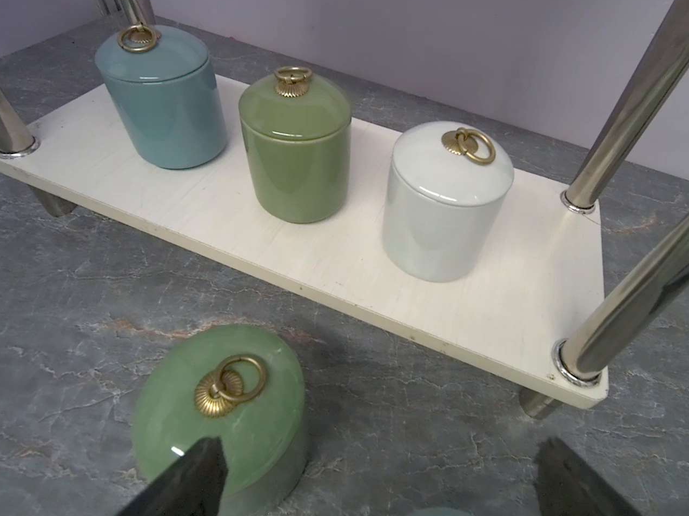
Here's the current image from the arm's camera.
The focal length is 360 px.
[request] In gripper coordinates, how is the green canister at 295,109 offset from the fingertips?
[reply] Left: 53 mm, up: 62 mm, forward: 182 mm.
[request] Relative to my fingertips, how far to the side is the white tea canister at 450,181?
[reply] Right: 40 mm.
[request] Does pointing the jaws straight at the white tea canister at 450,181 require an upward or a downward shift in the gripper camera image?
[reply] Up.
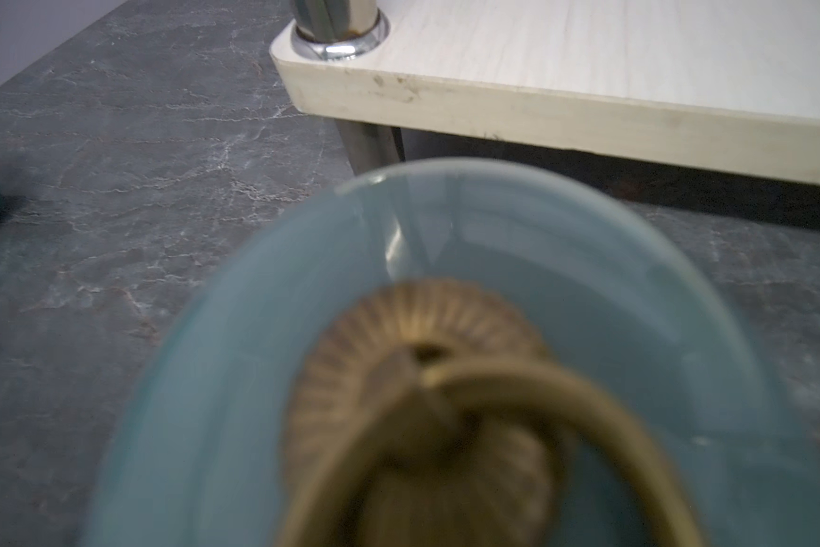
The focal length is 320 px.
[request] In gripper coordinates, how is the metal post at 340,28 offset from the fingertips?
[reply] Left: 30 mm, up: 107 mm, forward: 50 mm.
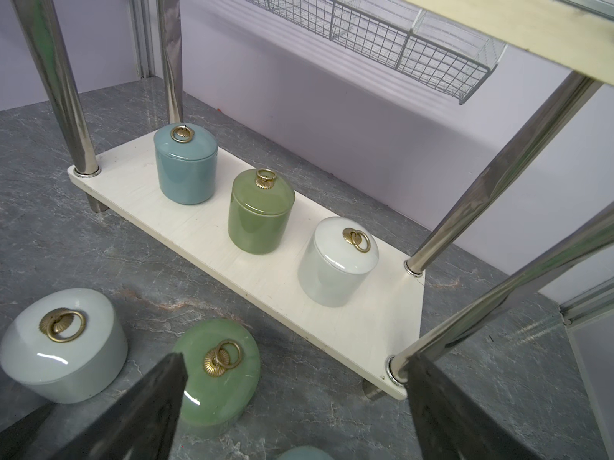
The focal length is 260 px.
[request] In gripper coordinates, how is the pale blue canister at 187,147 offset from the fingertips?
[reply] Left: 129 mm, up: 26 mm, forward: 250 mm.
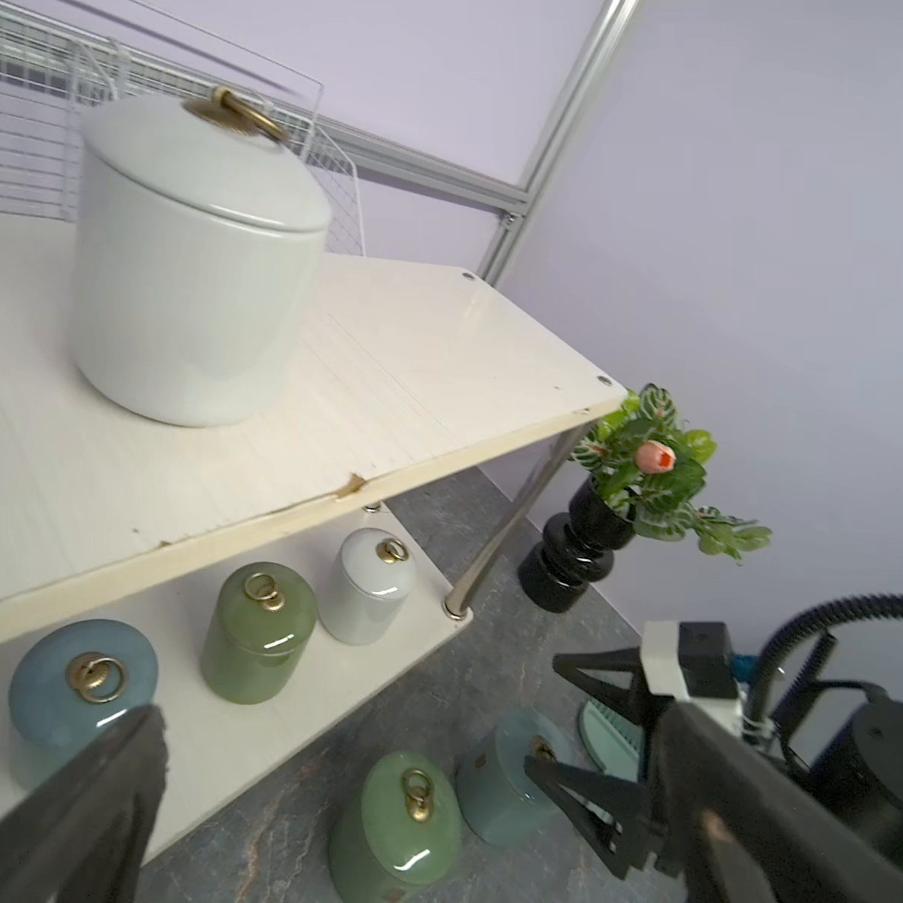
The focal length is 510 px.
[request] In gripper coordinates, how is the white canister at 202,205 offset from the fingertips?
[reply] Left: 53 mm, up: 81 mm, forward: 84 mm.
